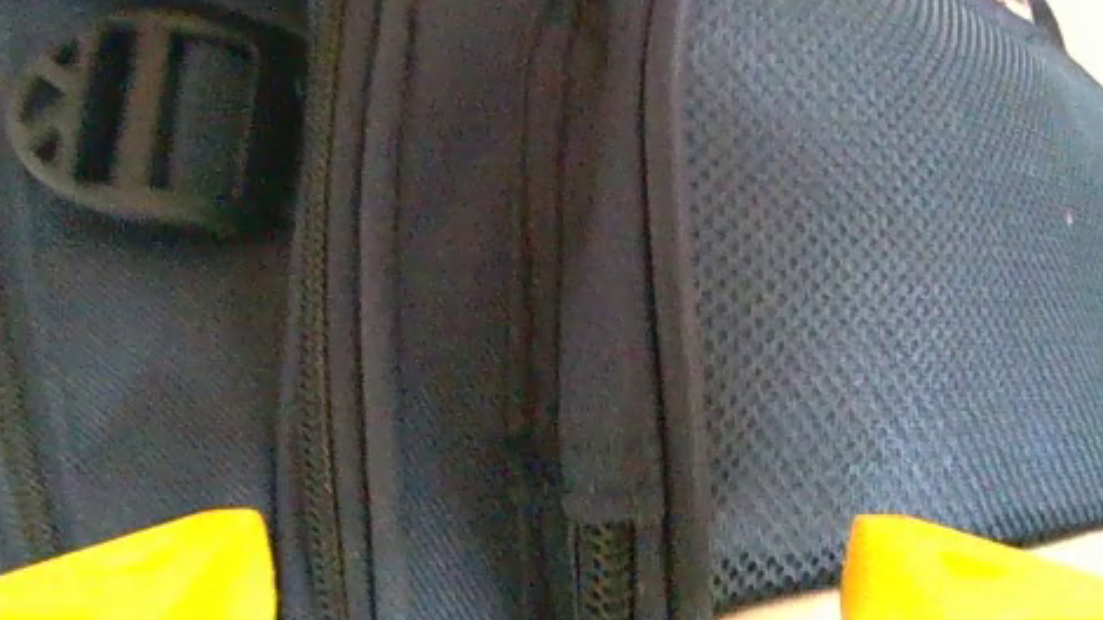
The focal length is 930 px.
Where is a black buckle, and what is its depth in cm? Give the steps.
Location: (160, 118)
Edges: (138, 218), (175, 13)
Span in the image = sqrt((175 - 138)^2 + (218 - 13)^2) = 208 px
Real span: about 3.3 cm
Distance = focal length * real span / span in the image = 930 * 3.3 / 208 = 14.8 cm
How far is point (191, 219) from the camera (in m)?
0.140
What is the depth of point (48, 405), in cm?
13.4
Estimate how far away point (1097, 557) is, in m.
0.143
